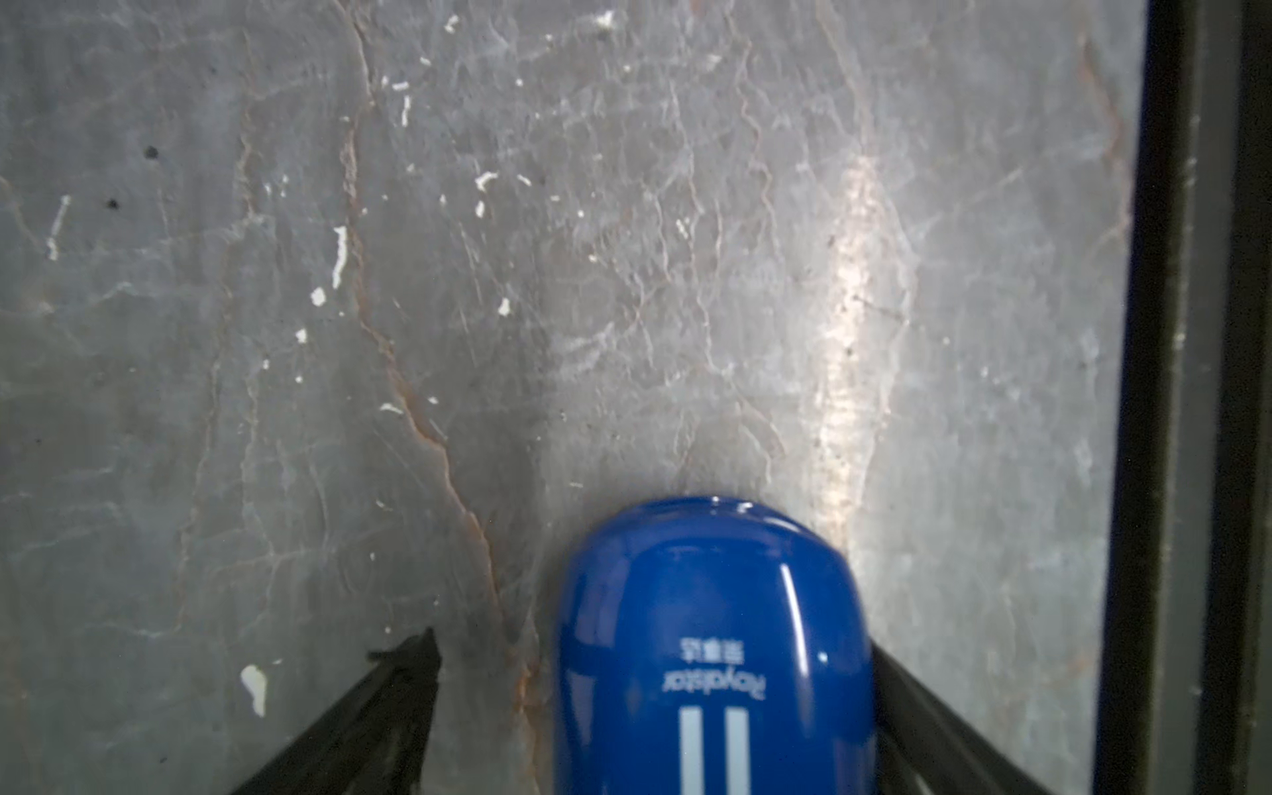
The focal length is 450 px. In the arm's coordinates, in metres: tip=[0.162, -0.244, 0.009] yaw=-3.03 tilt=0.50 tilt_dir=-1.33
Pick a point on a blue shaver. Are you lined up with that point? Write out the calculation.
Blue shaver: pixel (712, 655)
Going straight down, the gripper lands at: (632, 653)
Offset right in the image ≈ 0.014 m
Offset up in the image ≈ 0.012 m
Image right, in the arm's axes = (cos(yaw), sin(yaw)) = (cos(-3.03), sin(-3.03)) = (-0.994, -0.111)
Image up, in the arm's axes = (-sin(yaw), cos(yaw)) = (0.111, -0.994)
Move = offset right × image right + offset up × image up = 0.014 × (-0.994, -0.111) + 0.012 × (0.111, -0.994) = (-0.013, -0.013) m
Target = tip + move = (0.162, -0.244) + (-0.013, -0.013) = (0.149, -0.257) m
Length of the move = √((-0.013)² + (-0.013)²) = 0.018 m
Lined up (within 0.02 m)? 0.018 < 0.02, so yes
